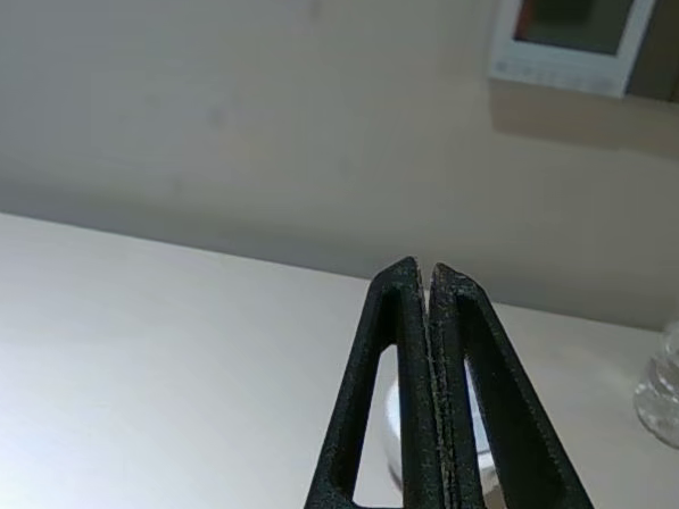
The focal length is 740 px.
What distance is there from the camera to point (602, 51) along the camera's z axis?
43.9cm

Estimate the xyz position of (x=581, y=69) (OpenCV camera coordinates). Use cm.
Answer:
(14.6, -11.1, 44.8)

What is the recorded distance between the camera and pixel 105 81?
545 mm

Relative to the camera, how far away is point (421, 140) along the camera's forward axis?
517 mm

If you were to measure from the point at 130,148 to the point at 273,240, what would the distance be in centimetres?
12.9

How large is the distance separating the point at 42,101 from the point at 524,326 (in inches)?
15.61

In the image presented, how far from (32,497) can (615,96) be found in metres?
0.414

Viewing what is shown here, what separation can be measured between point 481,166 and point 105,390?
0.292m

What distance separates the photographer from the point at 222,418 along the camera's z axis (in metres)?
0.454

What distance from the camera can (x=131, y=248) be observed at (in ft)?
1.894

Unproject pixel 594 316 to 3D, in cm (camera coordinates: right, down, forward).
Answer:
(20.0, 4.9, 57.0)

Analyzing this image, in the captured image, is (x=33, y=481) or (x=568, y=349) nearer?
(x=33, y=481)

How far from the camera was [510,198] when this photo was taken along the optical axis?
0.527m

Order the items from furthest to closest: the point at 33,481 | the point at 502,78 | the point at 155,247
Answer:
1. the point at 155,247
2. the point at 502,78
3. the point at 33,481

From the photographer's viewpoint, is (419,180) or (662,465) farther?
(419,180)

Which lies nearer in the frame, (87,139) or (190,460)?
(190,460)

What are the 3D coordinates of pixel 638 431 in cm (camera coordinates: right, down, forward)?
(19.5, 11.6, 46.8)

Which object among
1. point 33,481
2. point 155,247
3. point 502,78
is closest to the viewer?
point 33,481

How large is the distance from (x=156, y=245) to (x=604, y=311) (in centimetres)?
35.2

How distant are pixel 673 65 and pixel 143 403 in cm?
38.0

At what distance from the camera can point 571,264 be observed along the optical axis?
0.547m

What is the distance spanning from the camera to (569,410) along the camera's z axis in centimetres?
47.9

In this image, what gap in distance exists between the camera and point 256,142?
0.548m
